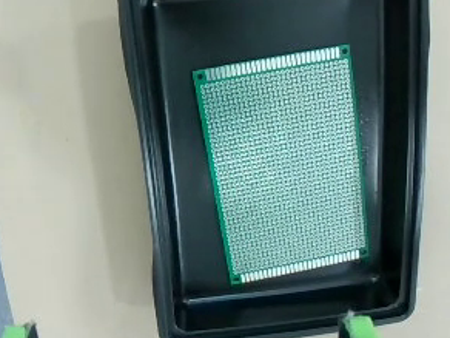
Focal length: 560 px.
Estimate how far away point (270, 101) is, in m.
0.272
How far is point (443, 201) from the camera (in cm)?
29.8
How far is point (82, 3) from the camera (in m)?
0.257
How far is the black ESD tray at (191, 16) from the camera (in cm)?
26.4
